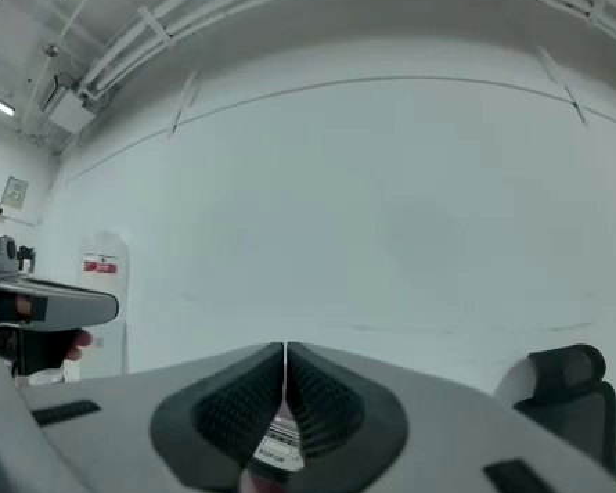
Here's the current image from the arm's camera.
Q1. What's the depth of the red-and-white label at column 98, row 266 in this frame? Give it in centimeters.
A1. About 82.5 cm

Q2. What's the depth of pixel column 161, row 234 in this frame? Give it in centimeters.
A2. About 97.0 cm

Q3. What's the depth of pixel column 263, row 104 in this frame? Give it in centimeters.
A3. About 96.6 cm

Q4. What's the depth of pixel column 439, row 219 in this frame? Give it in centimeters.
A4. About 66.6 cm

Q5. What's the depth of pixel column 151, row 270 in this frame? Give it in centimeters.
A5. About 94.0 cm

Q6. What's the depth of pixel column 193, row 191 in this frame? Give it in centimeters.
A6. About 96.5 cm

